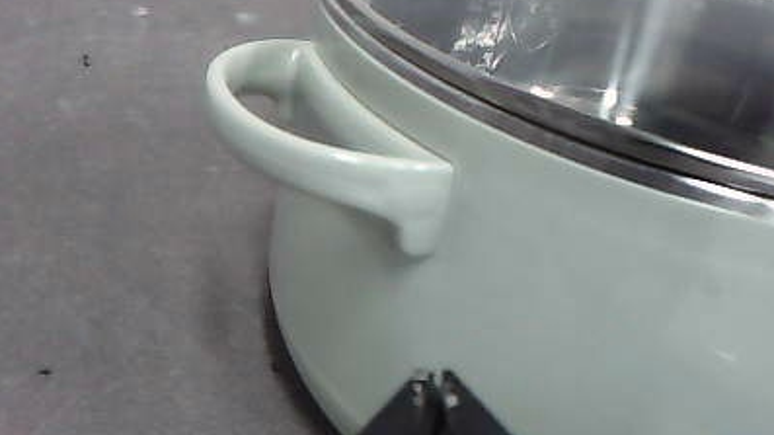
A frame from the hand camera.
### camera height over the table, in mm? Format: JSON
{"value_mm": 218}

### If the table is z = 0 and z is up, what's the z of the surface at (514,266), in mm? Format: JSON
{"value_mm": 106}

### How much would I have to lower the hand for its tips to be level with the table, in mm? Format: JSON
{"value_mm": 124}

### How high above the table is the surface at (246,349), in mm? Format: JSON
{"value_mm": 0}

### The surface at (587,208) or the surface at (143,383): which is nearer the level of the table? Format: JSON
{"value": "surface at (143,383)"}

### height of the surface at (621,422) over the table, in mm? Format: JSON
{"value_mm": 79}

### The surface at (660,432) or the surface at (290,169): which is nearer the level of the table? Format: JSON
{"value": "surface at (660,432)"}

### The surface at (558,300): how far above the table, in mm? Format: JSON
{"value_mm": 103}

